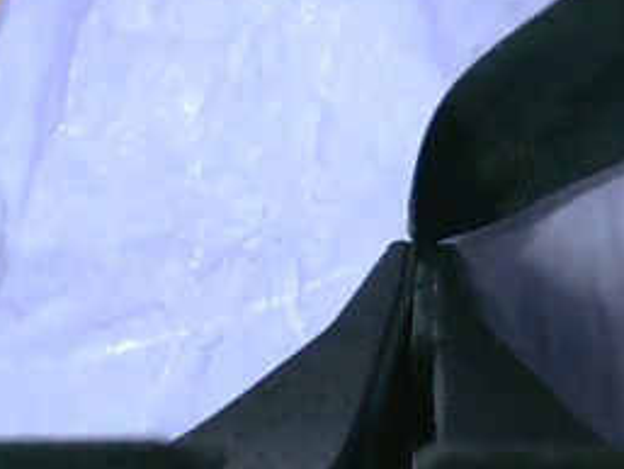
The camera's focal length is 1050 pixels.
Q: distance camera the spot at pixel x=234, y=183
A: Roughly 18.2 cm
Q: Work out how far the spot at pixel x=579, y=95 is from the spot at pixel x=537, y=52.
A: Roughly 0.8 cm
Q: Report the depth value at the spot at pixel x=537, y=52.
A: Roughly 13.5 cm
